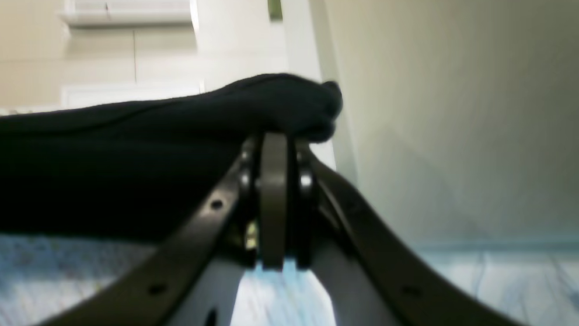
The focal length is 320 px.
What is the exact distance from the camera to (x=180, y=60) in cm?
59.7

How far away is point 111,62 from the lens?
1.880 ft

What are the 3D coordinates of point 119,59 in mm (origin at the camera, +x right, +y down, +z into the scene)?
(-307, -186, 577)

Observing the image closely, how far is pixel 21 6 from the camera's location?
571 millimetres

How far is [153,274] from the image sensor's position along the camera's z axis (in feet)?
0.196

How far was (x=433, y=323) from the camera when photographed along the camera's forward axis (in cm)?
4.9

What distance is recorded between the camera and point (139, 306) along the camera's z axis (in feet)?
0.169

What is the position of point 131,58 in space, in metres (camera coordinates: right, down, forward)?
(-0.287, -0.190, 0.582)

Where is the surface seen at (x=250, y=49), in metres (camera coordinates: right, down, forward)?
(-0.076, -0.219, 0.628)

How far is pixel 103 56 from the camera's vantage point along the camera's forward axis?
573 millimetres

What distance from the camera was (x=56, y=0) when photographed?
58.7 centimetres

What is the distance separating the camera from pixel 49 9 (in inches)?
22.81

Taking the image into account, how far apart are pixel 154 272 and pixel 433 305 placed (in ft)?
0.167
